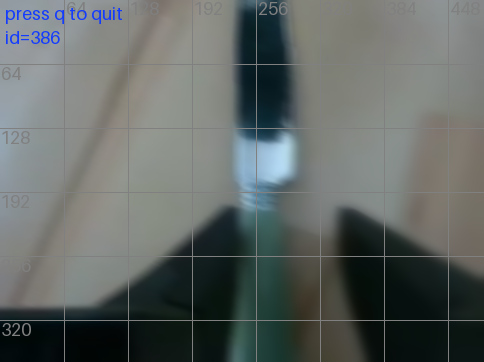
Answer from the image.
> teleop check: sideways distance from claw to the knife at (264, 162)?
left 0.7 cm
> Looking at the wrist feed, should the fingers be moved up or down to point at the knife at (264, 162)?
up
